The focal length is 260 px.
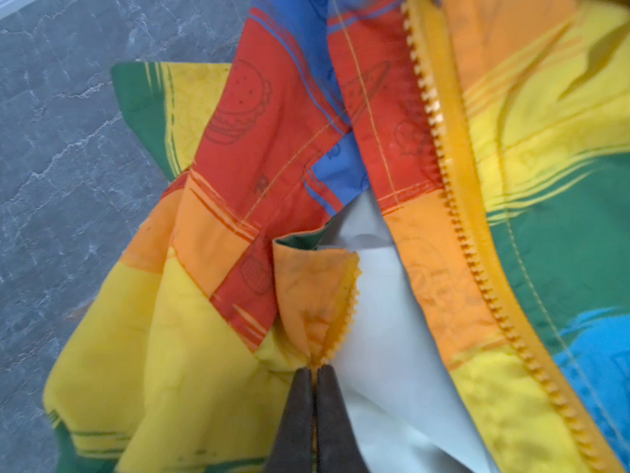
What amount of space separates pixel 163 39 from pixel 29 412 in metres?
0.227

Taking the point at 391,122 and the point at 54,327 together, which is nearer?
the point at 391,122

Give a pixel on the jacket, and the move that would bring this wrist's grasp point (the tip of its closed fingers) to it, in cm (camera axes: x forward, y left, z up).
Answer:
[580, 122], offset (-1.8, -7.8, 8.0)

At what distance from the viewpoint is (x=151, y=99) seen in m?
0.122

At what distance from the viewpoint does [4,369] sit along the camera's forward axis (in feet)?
0.533

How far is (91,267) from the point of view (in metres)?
0.158

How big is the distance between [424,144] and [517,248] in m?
0.043

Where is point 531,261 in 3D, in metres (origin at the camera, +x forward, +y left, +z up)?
(0.086, -0.069, -0.007)

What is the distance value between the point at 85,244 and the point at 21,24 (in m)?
0.151

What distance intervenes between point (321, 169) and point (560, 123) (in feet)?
0.244

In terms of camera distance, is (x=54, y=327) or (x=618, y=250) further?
(x=54, y=327)

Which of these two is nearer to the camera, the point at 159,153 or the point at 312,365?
the point at 312,365

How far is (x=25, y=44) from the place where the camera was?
6.79 inches

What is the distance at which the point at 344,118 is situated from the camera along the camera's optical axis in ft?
0.351

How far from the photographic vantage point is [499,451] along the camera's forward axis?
9.0cm

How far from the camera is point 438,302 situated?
9.4 centimetres

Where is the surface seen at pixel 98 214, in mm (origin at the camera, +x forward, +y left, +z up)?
(159, 132, 13)

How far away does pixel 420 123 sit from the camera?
0.279ft
